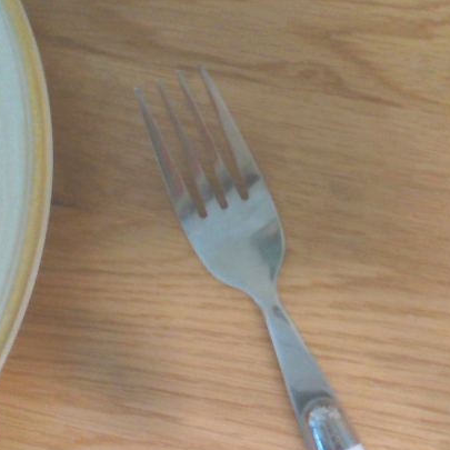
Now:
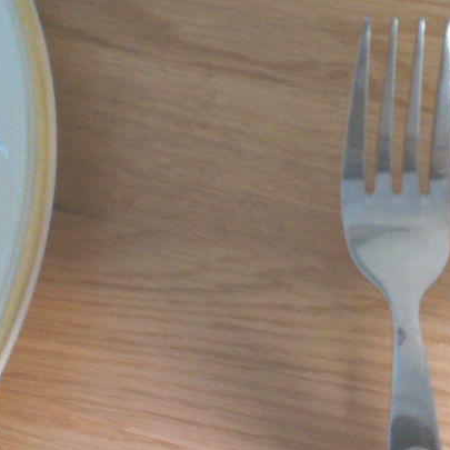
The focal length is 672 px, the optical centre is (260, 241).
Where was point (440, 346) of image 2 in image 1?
[408, 316]
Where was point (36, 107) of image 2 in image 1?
[31, 109]
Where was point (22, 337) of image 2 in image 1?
[26, 323]
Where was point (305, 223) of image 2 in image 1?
[282, 210]
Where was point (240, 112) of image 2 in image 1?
[220, 110]
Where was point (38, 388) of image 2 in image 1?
[41, 369]
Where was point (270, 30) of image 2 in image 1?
[245, 34]
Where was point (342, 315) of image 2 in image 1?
[319, 292]
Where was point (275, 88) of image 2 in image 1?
[251, 87]
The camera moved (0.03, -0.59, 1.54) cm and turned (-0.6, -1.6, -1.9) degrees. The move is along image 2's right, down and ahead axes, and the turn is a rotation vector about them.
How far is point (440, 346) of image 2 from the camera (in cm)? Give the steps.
In image 1: (408, 316)
Lens distortion: small
With the camera's turn undone = (408, 316) rotated by (0.6, 1.6, 1.9) degrees = (425, 315)
Parallax in y = 315 − 346 = -31 px
Pixels from centre = 315 − 241 = 74 px
Depth = (focal length × move down − pixels from centre × move ahead) / parallax = (672 × (-0.59) − 74 × 1.54) / (-31) = (-396.48 − 113.96) / (-31) = -510.44 / (-31) = 16.5 cm
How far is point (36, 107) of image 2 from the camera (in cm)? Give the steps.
In image 1: (31, 109)
Lens distortion: small
With the camera's turn undone = (31, 109) rotated by (0.6, 1.6, 1.9) degrees = (56, 96)
Parallax in x = 56 − 36 = 20 px
Pixels from centre = 56 − 260 = -204 px
Depth = (focal length × move right − pixels from centre × move ahead) / parallax = (672 × 0.03 − (-204) × 1.54) / 20 = (20.16 − (-314.16)) / 20 = 334.32 / 20 = 16.7 cm
